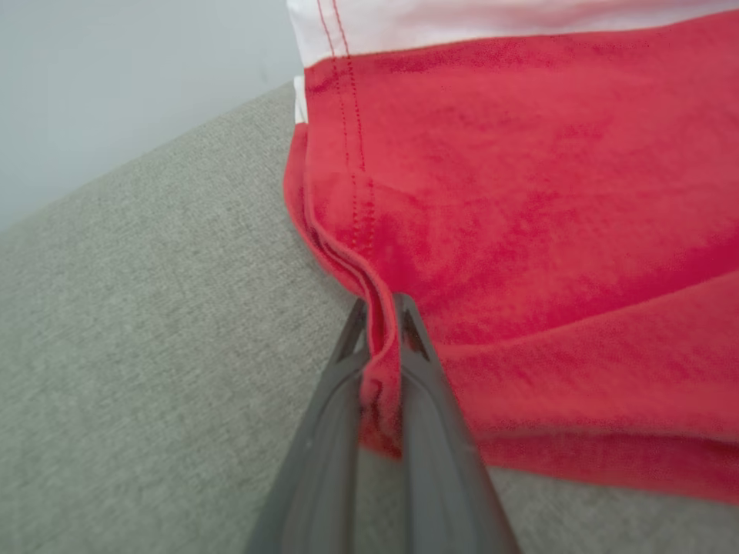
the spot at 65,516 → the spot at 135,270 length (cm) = 6.3
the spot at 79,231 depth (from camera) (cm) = 13.0
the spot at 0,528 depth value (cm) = 8.1
